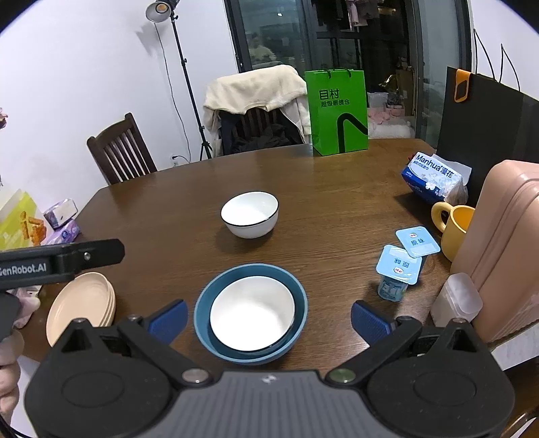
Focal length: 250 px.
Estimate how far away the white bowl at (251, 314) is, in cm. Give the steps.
True size ~ 11.6 cm
Edges: (210, 323), (294, 303)
Apparent size = sqrt((294 - 210)**2 + (323 - 303)**2) = 86 px
Depth = focal length * true size / apparent size = 250 * 11.6 / 86 = 33.7 cm
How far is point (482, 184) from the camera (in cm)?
37.0
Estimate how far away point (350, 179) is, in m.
0.63
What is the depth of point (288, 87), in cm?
126.7
